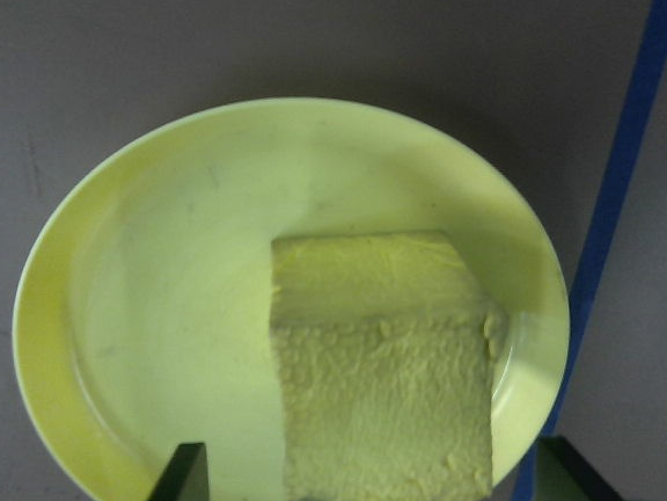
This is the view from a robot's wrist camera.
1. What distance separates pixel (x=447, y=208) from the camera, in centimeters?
17.5 cm.
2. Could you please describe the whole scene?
A pale yellow, rough-textured block sits in a shallow yellow-green dish on a dark grey surface. A strip of blue tape runs along the surface to the right of the dish. The dark tips of a gripper are visible at the bottom of the picture.
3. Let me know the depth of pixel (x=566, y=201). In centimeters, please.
18.5 cm.
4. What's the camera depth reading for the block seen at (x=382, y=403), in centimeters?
13.4 cm.
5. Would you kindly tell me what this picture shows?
The picture shows a textured, pale yellow block resting in a yellow-green dish on a grey surface, with a blue strip beside it.
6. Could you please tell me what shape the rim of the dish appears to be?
The rim of the dish looks oval.
